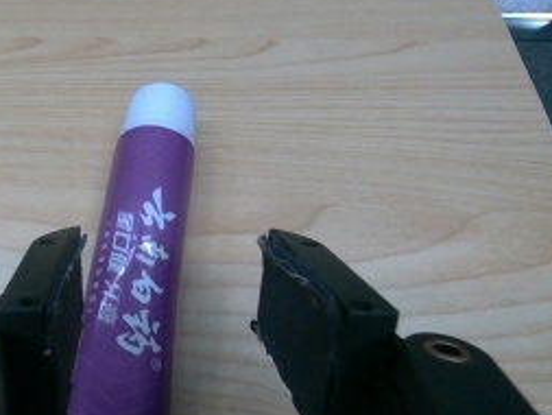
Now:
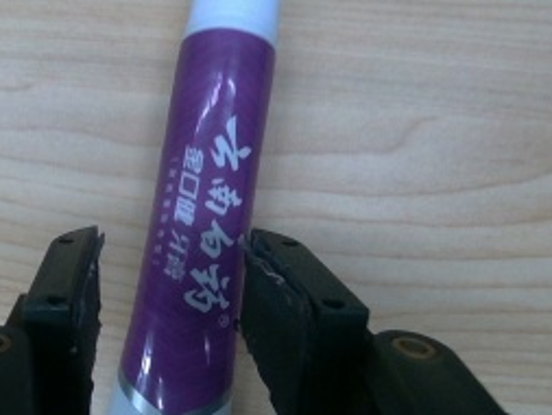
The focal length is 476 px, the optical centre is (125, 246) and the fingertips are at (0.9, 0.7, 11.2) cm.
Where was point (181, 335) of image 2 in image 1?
[113, 378]
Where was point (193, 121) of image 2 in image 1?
[124, 192]
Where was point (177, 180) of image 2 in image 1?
[111, 239]
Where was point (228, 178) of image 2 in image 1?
[155, 235]
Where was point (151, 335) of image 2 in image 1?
[84, 379]
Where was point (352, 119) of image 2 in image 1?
[266, 206]
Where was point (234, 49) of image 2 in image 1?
[158, 139]
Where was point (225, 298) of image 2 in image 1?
[157, 342]
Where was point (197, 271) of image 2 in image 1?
[129, 316]
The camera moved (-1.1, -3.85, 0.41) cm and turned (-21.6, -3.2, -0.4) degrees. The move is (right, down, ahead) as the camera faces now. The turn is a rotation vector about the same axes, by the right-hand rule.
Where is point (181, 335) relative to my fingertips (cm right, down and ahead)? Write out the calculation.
In image 1: (113, 378)
Lens distortion: small
Corrected for the turn = (113, 378) rotated by (21.6, 3.2, 0.4) degrees = (140, 195)
Shift in y = 195 - 335 = -140 px
Pixels from centre = 195 - 246 = -51 px
Depth = (focal length * move down - pixels from centre * move ahead) / shift = (476 * (-3.85) - (-51) * 0.41) / (-140) = (-1832.6 - (-20.91)) / (-140) = -1811.69 / (-140) = 12.9 cm
Right of the camera = (x - centre x) * depth / focal length = (181 - 125) * 12.9 / 476 = 1.5 cm
Down from the camera = (y - centre y) * depth / focal length = (335 - 246) * 12.9 / 476 = 2.4 cm
From the fingertips = (right, down, depth) - fingertips = (1.5, 2.4, 12.9) - (0.9, 0.7, 11.2) = (0.6, 1.7, 1.7) cm
Between the fingers? no
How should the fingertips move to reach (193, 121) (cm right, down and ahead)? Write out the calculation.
In image 1: (124, 192)
Lens distortion: small
Corrected for the turn = (124, 192) rotated by (21.6, 3.2, 0.4) degrees = (154, -8)
Shift in y = -8 - 121 = -129 px
Pixels from centre = -8 - 246 = -254 px
Depth = (focal length * move down - pixels from centre * move ahead) / shift = (476 * (-3.85) - (-254) * 0.41) / (-129) = (-1832.6 - (-104.14)) / (-129) = -1728.46 / (-129) = 13.4 cm
Right of the camera = (x - centre x) * depth / focal length = (193 - 125) * 13.4 / 476 = 1.9 cm
Down from the camera = (y - centre y) * depth / focal length = (121 - 246) * 13.4 / 476 = -3.5 cm
From the fingertips = (right, down, depth) - fingertips = (1.9, -3.5, 13.4) - (0.9, 0.7, 11.2) = (1.0, -4.2, 2.2) cm
Between the fingers? no
